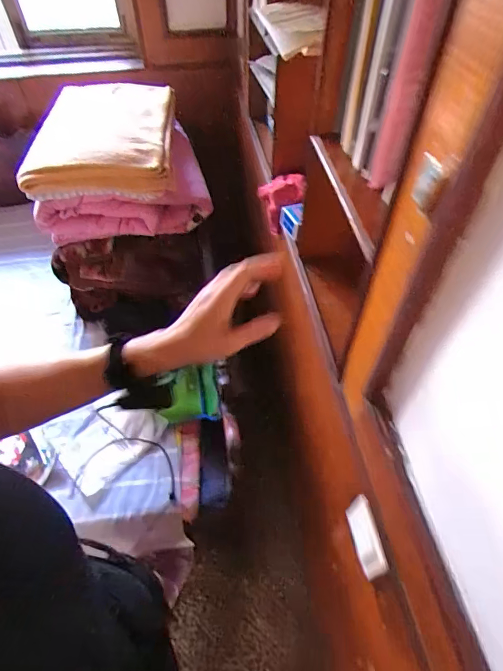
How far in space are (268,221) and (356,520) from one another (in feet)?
2.212

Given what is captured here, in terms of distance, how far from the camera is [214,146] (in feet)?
4.744

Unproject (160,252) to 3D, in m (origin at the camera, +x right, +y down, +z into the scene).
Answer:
(-0.273, -0.249, 1.212)

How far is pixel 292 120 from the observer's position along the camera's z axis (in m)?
1.084

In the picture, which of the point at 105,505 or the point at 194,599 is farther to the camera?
the point at 194,599

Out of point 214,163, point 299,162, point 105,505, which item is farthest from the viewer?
point 214,163

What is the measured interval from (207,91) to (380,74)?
0.969m

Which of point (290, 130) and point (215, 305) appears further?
point (290, 130)

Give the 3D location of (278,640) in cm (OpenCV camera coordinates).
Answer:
(8.2, 94.1, 126.2)

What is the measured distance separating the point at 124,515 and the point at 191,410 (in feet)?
0.947

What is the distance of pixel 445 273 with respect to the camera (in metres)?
0.362

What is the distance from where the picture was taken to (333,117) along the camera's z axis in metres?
0.995

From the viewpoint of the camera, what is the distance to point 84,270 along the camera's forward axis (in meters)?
1.188

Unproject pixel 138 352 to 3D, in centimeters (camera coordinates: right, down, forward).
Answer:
(-12.8, 1.9, 46.1)

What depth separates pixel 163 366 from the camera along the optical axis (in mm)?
474

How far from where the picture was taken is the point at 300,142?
1.156 metres

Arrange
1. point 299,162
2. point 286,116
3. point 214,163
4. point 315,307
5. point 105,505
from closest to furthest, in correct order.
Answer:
point 315,307 < point 105,505 < point 286,116 < point 299,162 < point 214,163

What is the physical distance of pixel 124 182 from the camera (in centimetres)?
101.5

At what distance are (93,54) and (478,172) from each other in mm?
1526

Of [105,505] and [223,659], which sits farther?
[223,659]

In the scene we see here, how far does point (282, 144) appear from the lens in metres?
1.197

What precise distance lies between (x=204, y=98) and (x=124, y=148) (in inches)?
16.74

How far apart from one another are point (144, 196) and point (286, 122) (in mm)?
435
